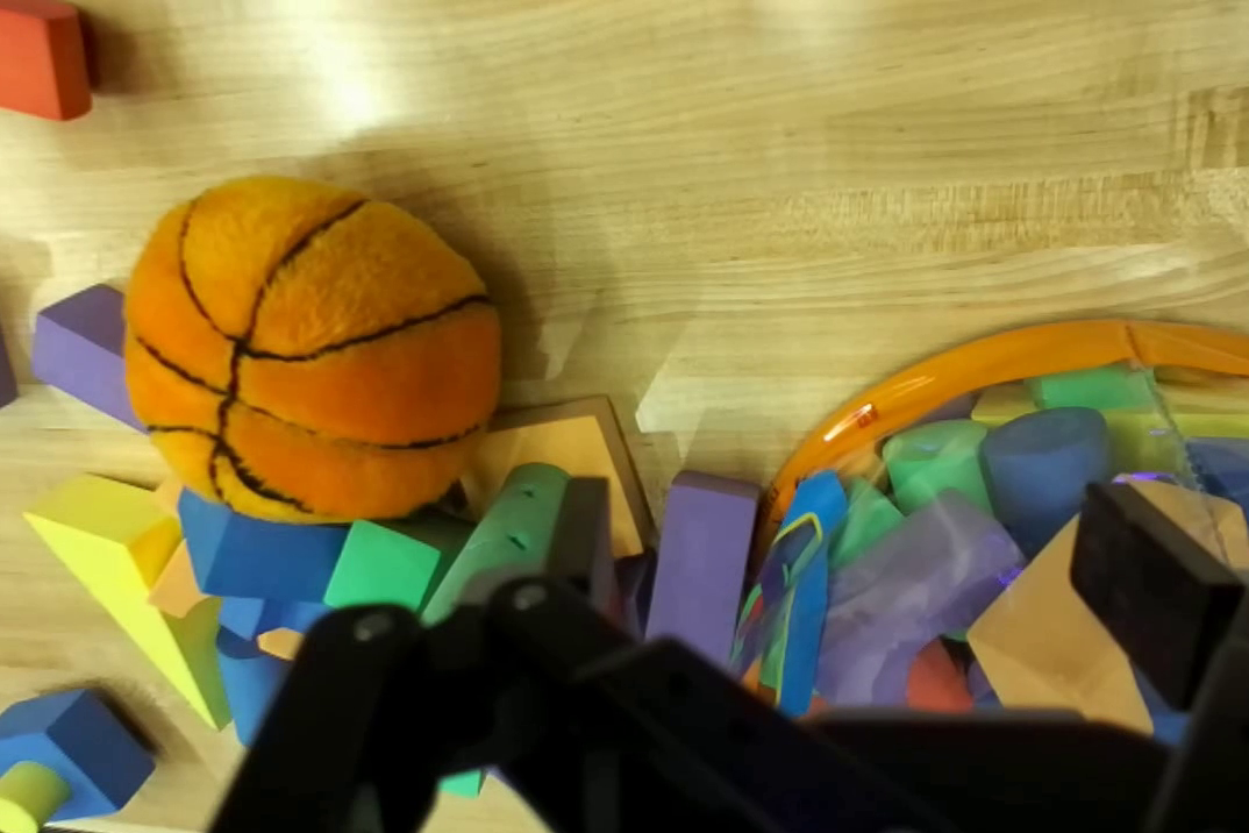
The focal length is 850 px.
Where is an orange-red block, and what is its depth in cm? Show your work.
Pixel: (935, 677)
Endpoints: (907, 676), (965, 676)
Apparent span = 965 - 907 = 58 px
True span ≈ 1.9 cm
Distance from the camera = focal length · true span / apparent span = 850 · 1.9 / 58 = 27.8 cm
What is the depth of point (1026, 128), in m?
0.301
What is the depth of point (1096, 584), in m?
0.153
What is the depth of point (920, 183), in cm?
31.7
